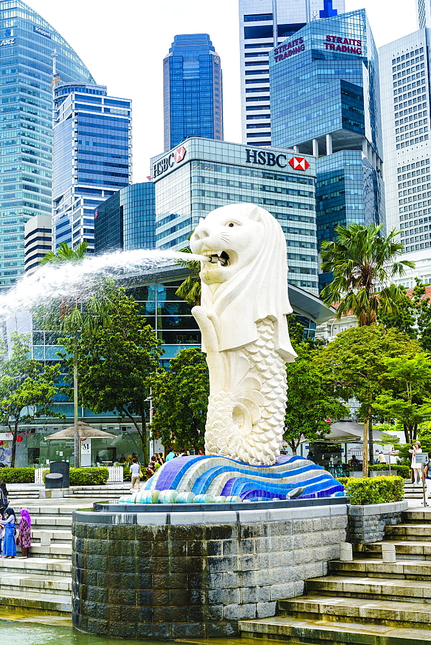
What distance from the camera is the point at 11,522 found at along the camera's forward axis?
17.2m

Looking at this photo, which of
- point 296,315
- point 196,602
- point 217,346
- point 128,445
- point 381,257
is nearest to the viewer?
point 196,602

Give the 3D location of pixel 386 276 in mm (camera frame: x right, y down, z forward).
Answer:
(7866, -2126, 34219)

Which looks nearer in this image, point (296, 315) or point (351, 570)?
point (351, 570)

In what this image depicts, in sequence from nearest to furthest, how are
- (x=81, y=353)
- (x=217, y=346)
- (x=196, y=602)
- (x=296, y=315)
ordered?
(x=196, y=602), (x=217, y=346), (x=81, y=353), (x=296, y=315)

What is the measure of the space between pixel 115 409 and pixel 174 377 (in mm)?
17008

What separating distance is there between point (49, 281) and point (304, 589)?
24.0 metres

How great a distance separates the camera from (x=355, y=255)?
112ft

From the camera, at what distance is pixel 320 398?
3170 centimetres

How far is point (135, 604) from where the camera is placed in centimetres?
1120

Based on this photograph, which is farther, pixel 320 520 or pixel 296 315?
pixel 296 315

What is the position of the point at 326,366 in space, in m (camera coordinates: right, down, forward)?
(4.77, 1.91, 32.00)

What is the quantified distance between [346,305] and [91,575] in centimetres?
2449

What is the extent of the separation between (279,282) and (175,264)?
32330 millimetres

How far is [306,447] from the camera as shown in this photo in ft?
195

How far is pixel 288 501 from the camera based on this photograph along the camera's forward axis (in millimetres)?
12984

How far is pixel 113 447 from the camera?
155 feet

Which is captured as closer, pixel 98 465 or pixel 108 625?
pixel 108 625

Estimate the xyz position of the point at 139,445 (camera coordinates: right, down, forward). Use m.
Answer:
(-4.89, 7.85, 47.44)

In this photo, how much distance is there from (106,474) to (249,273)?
1939cm

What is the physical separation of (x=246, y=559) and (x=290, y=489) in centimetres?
295

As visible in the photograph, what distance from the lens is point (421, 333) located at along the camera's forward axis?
40.6 meters

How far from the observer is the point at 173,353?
171 feet
